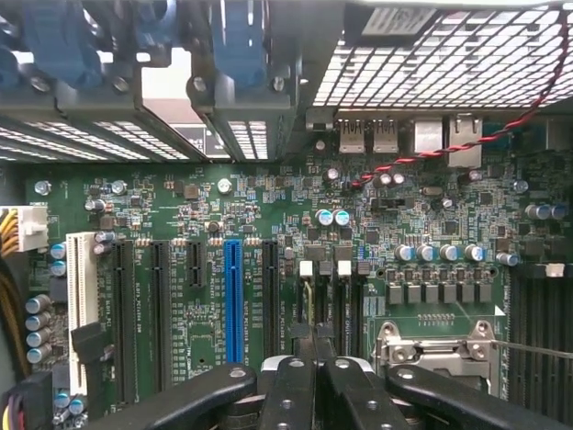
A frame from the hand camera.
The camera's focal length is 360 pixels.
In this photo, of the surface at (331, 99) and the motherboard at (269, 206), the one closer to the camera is the surface at (331, 99).
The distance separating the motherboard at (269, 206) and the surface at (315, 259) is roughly 4 centimetres.
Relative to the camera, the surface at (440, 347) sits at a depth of 21 centimetres.
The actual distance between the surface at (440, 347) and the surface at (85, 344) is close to 19 centimetres.
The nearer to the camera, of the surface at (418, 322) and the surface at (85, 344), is the surface at (85, 344).
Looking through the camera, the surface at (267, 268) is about 20 centimetres away.
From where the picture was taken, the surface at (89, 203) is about 19 centimetres away.
